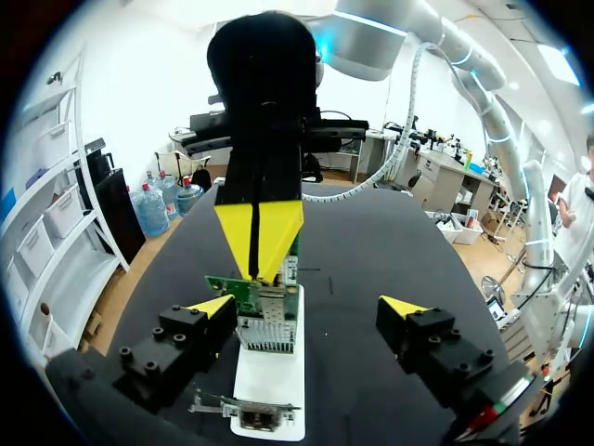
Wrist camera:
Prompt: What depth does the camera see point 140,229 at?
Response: Around 1.262 m

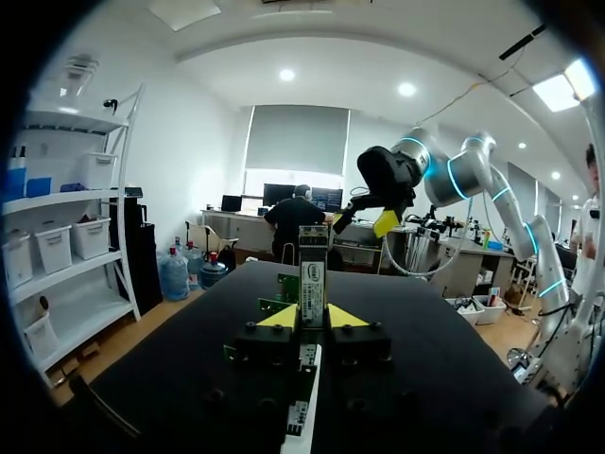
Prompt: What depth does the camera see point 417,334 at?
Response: Around 0.345 m

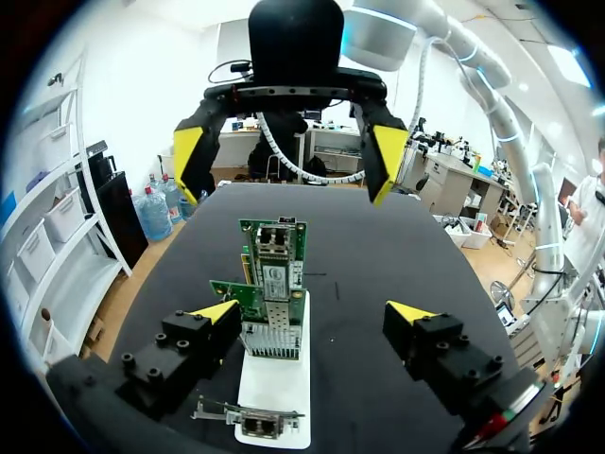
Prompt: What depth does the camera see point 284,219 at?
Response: Around 0.184 m

